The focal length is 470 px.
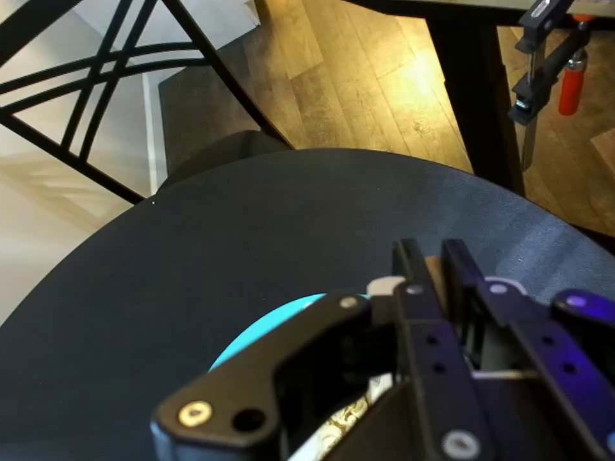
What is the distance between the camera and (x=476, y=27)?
54.8cm

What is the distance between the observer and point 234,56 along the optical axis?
83.39 inches

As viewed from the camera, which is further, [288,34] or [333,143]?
[288,34]

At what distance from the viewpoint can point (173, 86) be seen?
227.6cm

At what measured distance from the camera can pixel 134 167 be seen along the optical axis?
1.811 metres

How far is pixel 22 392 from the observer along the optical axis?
28.17 inches

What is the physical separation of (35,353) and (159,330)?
23.3 centimetres

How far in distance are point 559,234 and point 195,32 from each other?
946mm

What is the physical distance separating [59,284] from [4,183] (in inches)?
24.25

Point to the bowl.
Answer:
(265, 328)

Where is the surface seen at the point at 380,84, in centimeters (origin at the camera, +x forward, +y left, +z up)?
(166.0, -26.1, 52.0)

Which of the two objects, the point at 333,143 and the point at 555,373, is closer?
the point at 555,373

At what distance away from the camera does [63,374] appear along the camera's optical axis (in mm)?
691

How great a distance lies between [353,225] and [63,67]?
3.155 ft

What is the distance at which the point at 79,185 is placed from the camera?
1.454 m

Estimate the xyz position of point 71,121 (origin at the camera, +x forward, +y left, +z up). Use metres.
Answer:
(1.208, 0.575, 0.268)

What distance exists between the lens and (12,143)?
4.368 ft

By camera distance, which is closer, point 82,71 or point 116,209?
point 82,71
